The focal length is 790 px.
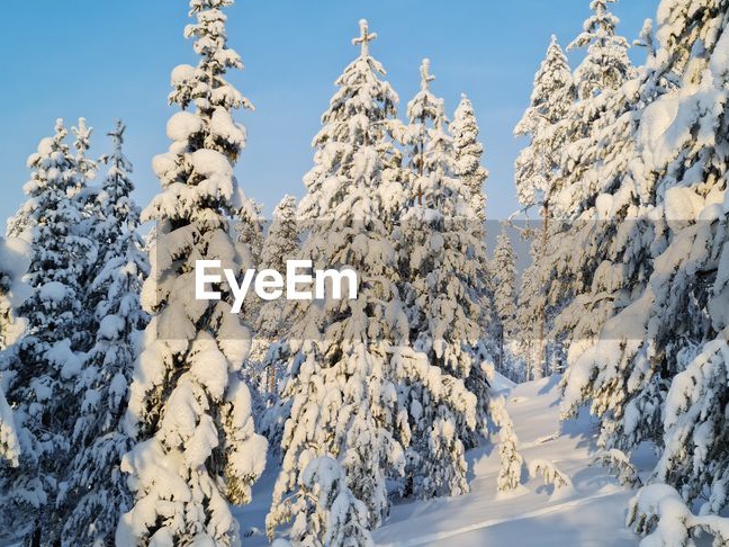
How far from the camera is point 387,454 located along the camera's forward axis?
1854 cm

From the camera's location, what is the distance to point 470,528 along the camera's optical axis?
45.9 feet

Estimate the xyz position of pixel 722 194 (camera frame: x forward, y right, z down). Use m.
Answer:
(9.24, 4.23, -0.93)

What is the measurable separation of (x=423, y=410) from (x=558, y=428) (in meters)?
9.14

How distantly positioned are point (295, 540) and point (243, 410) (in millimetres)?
3579

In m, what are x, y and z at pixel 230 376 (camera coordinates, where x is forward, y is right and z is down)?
(16.11, -2.74, 2.11)

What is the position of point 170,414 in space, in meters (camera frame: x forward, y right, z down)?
(15.53, -3.82, 2.79)

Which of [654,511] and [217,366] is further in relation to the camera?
[217,366]

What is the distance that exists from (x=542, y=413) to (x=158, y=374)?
22660mm

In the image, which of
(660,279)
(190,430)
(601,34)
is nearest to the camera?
(660,279)

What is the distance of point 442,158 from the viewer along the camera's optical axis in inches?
893

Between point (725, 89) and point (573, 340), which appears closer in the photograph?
point (725, 89)

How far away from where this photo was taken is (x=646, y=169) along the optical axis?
1020cm

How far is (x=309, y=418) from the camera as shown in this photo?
18.6m

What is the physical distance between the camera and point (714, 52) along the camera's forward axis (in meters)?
7.03

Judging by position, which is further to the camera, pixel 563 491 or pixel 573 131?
pixel 573 131

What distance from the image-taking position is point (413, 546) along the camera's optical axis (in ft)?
44.5

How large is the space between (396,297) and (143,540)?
805 centimetres

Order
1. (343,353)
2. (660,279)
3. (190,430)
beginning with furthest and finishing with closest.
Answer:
(343,353) > (190,430) > (660,279)

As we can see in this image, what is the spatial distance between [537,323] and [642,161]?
59.6 ft

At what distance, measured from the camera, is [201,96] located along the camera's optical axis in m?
16.6

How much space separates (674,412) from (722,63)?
12.1 ft

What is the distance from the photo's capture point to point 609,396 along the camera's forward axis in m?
14.3
